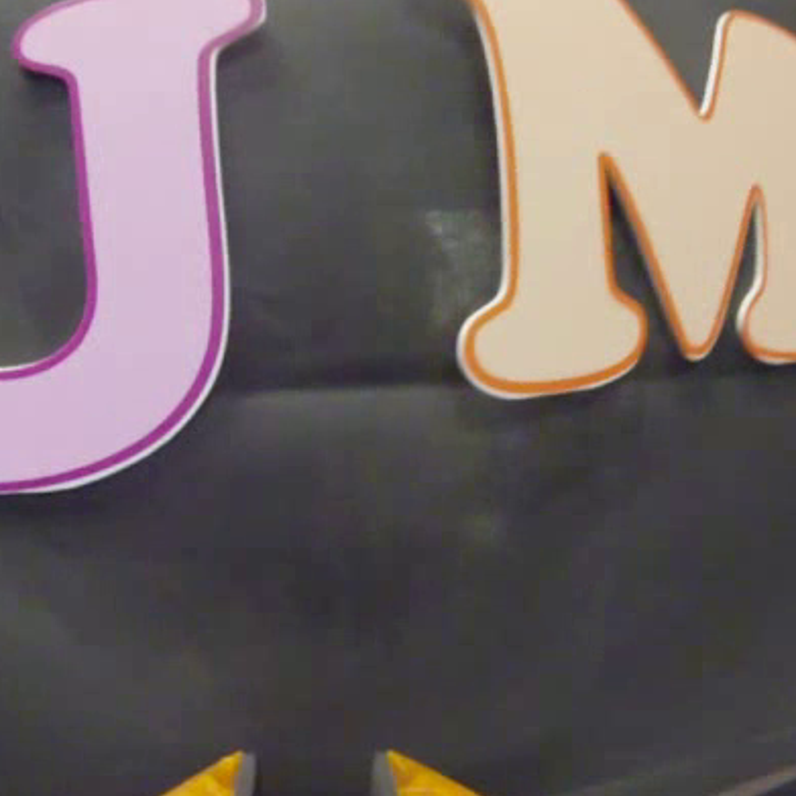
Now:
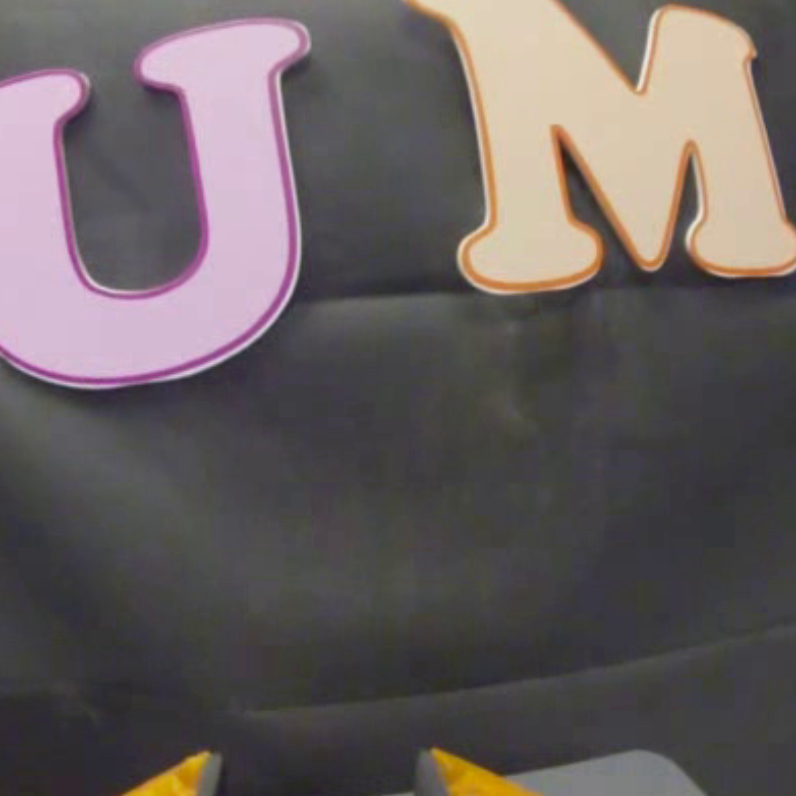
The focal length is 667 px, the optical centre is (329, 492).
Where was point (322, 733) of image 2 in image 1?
hidden
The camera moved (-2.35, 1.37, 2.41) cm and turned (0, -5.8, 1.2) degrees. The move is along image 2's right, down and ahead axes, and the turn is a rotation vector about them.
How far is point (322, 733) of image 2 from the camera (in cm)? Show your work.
In image 1: hidden, so can't triangulate
Depth by eye ≈ 50.8 cm
